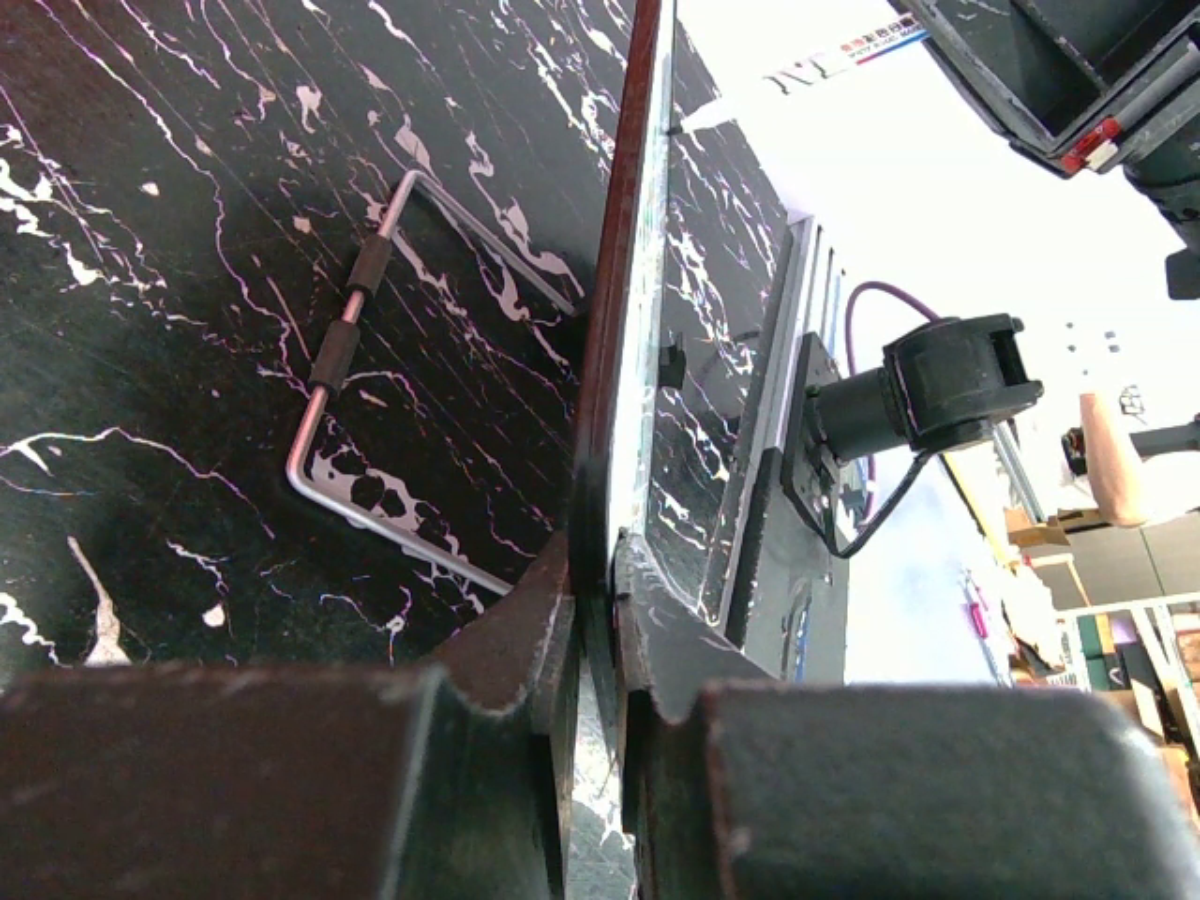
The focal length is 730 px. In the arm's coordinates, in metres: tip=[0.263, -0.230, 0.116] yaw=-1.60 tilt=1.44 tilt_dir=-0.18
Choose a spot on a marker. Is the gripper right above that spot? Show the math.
Marker: pixel (814, 70)
Spot straight below the gripper: (312, 637)
Gap right in the picture ≈ 0.067 m
Gap up in the picture ≈ 0.195 m
Picture right, in the arm's axes = (cos(yaw), sin(yaw)) = (cos(-1.60), sin(-1.60)) = (-0.029, -1.000)
Picture up, in the arm's axes = (-sin(yaw), cos(yaw)) = (1.000, -0.029)
Move = gap right × picture right + gap up × picture up = 0.067 × (-0.029, -1.000) + 0.195 × (1.000, -0.029) = (0.193, -0.073) m
Goal = tip + move = (0.263, -0.230) + (0.193, -0.073) = (0.456, -0.303) m
Distance to move = √(0.193² + (-0.073)²) = 0.206 m
Lined up (within 0.02 m)? 0.206 ≥ 0.02, so no
